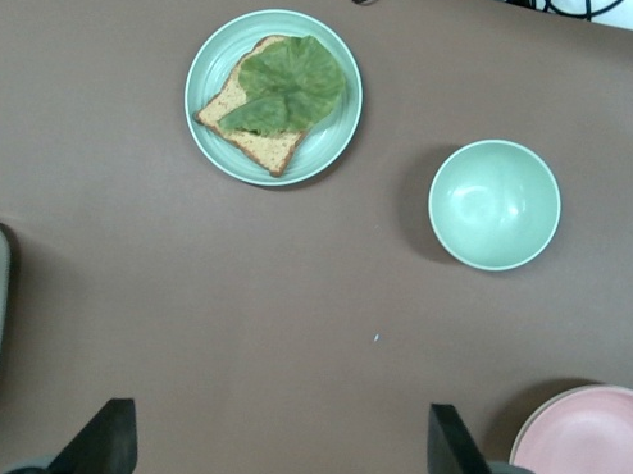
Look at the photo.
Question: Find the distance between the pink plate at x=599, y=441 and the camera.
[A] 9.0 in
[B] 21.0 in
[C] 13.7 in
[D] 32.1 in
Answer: [B]

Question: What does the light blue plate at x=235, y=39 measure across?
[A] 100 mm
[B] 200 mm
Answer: [B]

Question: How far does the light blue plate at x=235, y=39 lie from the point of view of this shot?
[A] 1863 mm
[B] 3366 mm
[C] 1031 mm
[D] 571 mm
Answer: [D]

